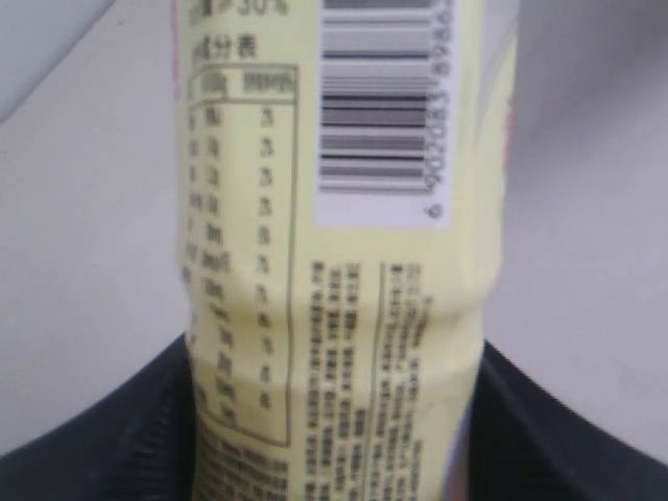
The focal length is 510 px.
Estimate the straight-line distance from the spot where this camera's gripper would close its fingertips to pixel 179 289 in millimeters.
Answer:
207

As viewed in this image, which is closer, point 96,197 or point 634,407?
point 634,407

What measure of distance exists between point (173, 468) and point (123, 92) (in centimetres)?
28.5

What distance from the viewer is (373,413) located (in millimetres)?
71

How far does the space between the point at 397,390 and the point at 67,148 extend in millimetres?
316

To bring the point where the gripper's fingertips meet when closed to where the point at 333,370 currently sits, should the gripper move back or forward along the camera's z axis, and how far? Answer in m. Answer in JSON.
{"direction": "back", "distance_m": 0.050}

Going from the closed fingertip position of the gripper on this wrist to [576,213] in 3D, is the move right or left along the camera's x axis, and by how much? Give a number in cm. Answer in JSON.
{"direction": "right", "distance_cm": 11.9}

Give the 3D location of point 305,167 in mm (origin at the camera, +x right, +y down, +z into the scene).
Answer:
(-3, -8, 66)

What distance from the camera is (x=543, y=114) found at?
26.0 centimetres

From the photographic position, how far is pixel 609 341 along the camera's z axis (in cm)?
25.2

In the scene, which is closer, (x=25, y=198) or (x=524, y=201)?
(x=524, y=201)

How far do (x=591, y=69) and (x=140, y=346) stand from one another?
11.40 inches

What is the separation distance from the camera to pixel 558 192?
258 mm

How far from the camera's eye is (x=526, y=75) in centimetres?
26.3

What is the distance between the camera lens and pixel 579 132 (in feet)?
0.841

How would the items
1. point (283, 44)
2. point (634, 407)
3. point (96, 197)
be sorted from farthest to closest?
point (96, 197), point (634, 407), point (283, 44)

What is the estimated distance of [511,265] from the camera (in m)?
0.263

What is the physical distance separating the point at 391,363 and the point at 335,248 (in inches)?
0.71

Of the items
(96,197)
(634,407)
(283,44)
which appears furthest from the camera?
(96,197)

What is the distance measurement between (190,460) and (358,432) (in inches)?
1.21

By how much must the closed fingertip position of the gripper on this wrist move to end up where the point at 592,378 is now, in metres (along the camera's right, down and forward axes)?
(0.126, 0.042, 0.134)

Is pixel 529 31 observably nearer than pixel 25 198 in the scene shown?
Yes

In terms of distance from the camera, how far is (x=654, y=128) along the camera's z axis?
9.79 inches

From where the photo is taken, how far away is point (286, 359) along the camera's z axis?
0.070 m

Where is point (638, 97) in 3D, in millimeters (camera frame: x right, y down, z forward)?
(148, -63, 251)

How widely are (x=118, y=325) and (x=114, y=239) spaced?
2.05 inches

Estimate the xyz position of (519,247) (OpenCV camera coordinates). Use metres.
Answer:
(0.095, 0.010, 0.262)
